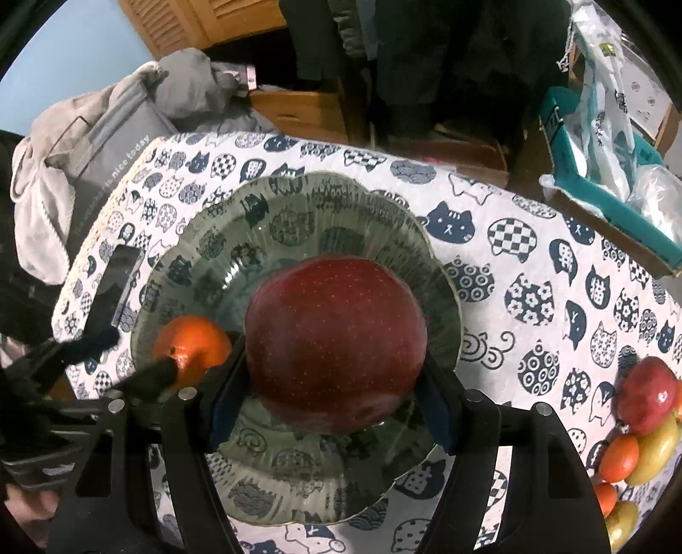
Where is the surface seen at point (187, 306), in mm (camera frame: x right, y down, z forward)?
(-139, 30, 231)

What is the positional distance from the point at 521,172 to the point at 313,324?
52.0 cm

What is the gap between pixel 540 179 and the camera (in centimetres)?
25.7

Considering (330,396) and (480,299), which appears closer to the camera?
(330,396)

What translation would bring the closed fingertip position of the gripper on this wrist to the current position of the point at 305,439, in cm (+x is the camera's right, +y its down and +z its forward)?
(-1.9, 8.2, 3.4)

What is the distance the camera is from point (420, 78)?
0.296 m

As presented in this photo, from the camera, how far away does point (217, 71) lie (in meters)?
0.501

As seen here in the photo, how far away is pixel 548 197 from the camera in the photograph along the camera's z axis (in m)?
0.259

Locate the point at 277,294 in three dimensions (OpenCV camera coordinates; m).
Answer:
(-0.018, 0.006, 0.088)

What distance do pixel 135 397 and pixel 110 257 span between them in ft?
0.981

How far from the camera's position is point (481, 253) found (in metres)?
0.170

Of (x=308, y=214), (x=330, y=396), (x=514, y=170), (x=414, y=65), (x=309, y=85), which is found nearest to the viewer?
(x=330, y=396)

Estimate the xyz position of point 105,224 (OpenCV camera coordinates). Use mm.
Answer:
(-368, -84, 309)

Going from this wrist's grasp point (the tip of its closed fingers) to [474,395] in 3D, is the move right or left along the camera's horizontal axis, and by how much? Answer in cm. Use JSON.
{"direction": "right", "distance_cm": 4.7}

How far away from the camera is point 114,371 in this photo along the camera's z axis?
8.58 inches

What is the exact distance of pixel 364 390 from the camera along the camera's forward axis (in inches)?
3.12

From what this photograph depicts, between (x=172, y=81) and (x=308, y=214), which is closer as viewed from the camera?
(x=308, y=214)

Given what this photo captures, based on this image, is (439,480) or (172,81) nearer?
(439,480)

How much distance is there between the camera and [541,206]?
6.33 inches

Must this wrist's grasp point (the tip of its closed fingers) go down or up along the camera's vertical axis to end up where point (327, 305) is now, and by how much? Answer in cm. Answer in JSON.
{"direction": "up", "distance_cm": 2.7}

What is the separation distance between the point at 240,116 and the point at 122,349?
0.710m

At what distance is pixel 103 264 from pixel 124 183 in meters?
0.148

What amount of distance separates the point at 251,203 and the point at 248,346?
0.609 ft

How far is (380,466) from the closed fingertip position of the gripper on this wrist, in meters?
0.092

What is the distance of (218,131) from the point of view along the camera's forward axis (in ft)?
2.027

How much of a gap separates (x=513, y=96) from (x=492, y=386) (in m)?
0.458

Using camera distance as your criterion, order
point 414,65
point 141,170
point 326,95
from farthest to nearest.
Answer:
point 326,95, point 141,170, point 414,65
